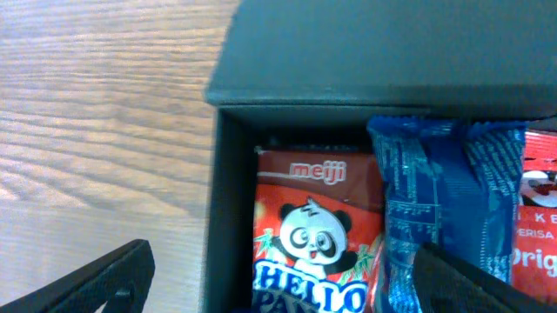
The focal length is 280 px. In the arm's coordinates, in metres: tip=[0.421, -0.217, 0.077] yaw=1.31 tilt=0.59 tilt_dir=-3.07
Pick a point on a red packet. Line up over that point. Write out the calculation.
Red packet: at (318, 223)
Where the gripper would land: (291, 241)
Gap right in the image ~ 0.012 m
Gap up in the image ~ 0.009 m
Image right, in the arm's axes = (cos(yaw), sin(yaw)) = (cos(1.31), sin(1.31)) = (0.258, 0.966)
Image up, in the arm's axes = (-sin(yaw), cos(yaw)) = (-0.966, 0.258)
Move = gap right * image right + gap up * image up = 0.012 * (0.258, 0.966) + 0.009 * (-0.966, 0.258) = (-0.006, 0.014) m
Goal = tip + move = (0.421, -0.217) + (-0.006, 0.014) = (0.415, -0.203) m
Length of the move = sqrt((-0.006)**2 + 0.014**2) = 0.015 m
Lined up to begin with (within 0.02 m)? 0.015 < 0.02, so yes
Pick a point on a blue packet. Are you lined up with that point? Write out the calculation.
Blue packet: at (449, 160)
Where the gripper would land: (291, 241)
Gap right in the image ~ 0.058 m
Gap up in the image ~ 0.034 m
Image right, in the arm's axes = (cos(yaw), sin(yaw)) = (cos(1.31), sin(1.31)) = (0.258, 0.966)
Image up, in the arm's axes = (-sin(yaw), cos(yaw)) = (-0.966, 0.258)
Move = gap right * image right + gap up * image up = 0.058 * (0.258, 0.966) + 0.034 * (-0.966, 0.258) = (-0.018, 0.065) m
Goal = tip + move = (0.421, -0.217) + (-0.018, 0.065) = (0.403, -0.152) m
Length of the move = sqrt((-0.018)**2 + 0.065**2) = 0.067 m
Lined up (within 0.02 m)? 0.067 >= 0.02, so no
